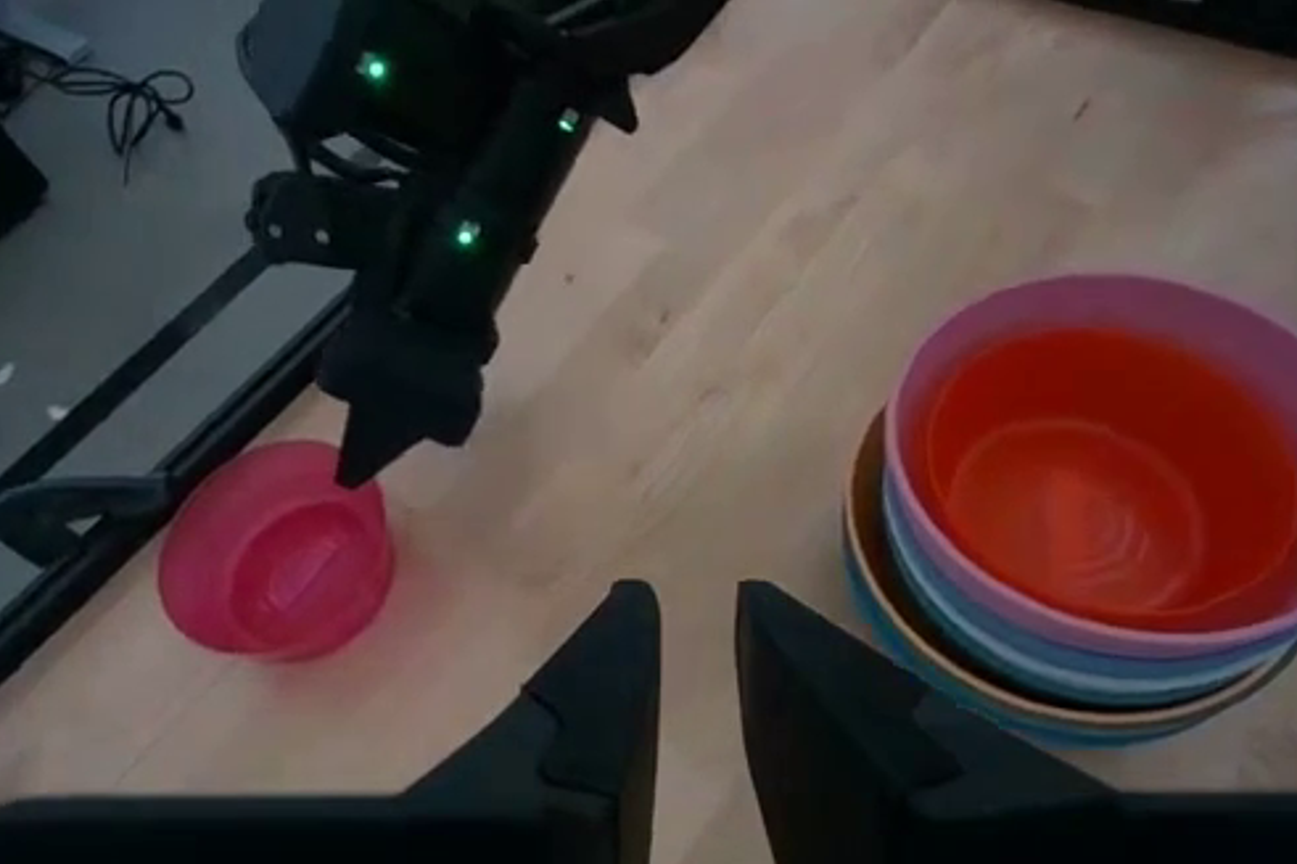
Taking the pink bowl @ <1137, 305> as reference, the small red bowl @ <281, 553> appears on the left side in the photo.
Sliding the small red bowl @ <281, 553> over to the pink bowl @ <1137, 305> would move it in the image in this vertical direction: up.
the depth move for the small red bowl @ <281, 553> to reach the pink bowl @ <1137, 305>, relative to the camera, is closer
